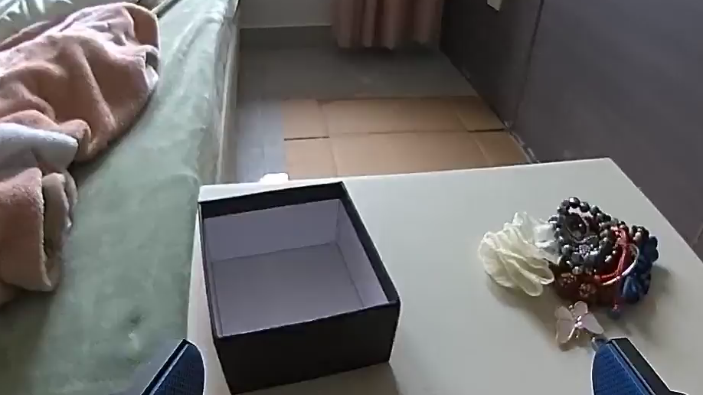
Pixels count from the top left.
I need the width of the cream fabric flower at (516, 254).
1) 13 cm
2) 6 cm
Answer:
2
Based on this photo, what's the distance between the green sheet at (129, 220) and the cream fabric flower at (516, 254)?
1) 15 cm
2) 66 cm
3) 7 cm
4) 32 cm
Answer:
4
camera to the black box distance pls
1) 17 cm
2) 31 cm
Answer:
2
